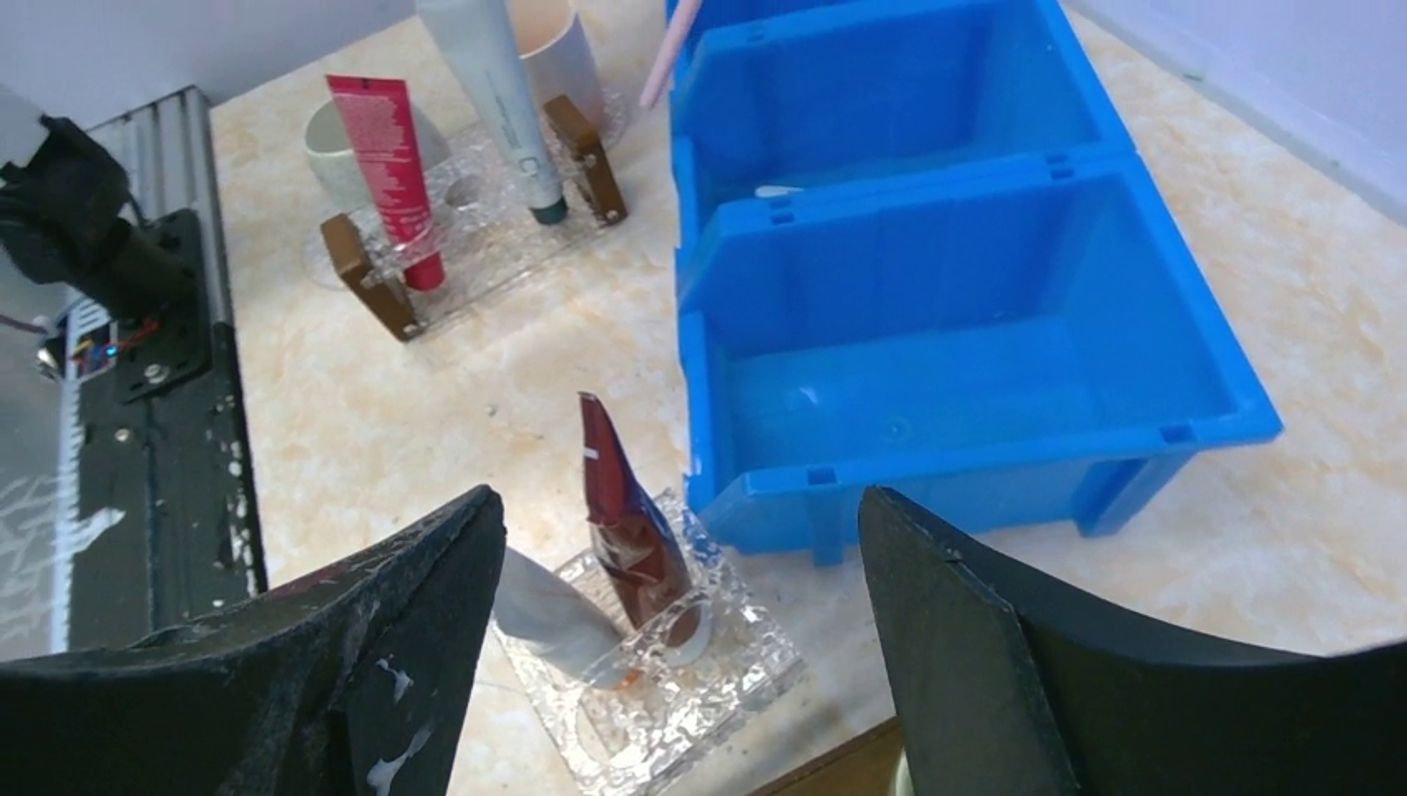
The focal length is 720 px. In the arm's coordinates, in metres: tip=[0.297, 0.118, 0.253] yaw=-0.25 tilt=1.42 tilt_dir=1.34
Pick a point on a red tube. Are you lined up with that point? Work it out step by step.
Red tube: at (374, 100)
Going straight down, the gripper lands at: (765, 695)
Error right in the image ≈ -0.199 m
Error up in the image ≈ 0.302 m
Image right, in the arm's axes = (cos(yaw), sin(yaw)) = (cos(-0.25), sin(-0.25)) = (0.969, -0.247)
Image up, in the arm's axes = (-sin(yaw), cos(yaw)) = (0.247, 0.969)
Move = error right · image right + error up · image up = -0.199 · (0.969, -0.247) + 0.302 · (0.247, 0.969) = (-0.118, 0.342) m
New position = tip + move = (0.297, 0.118) + (-0.118, 0.342) = (0.179, 0.460) m
Length of the move = √((-0.118)² + 0.342²) = 0.362 m
Lined up (within 0.02 m)? 0.362 ≥ 0.02, so no
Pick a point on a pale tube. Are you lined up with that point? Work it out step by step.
Pale tube: at (481, 73)
Going straight down, the gripper lands at: (765, 695)
Error right in the image ≈ -0.142 m
Error up in the image ≈ 0.328 m
Image right, in the arm's axes = (cos(yaw), sin(yaw)) = (cos(-0.25), sin(-0.25)) = (0.969, -0.247)
Image up, in the arm's axes = (-sin(yaw), cos(yaw)) = (0.247, 0.969)
Move = error right · image right + error up · image up = -0.142 · (0.969, -0.247) + 0.328 · (0.247, 0.969) = (-0.057, 0.353) m
New position = tip + move = (0.297, 0.118) + (-0.057, 0.353) = (0.240, 0.471) m
Length of the move = √((-0.057)² + 0.353²) = 0.358 m
Lined up (within 0.02 m)? 0.358 ≥ 0.02, so no
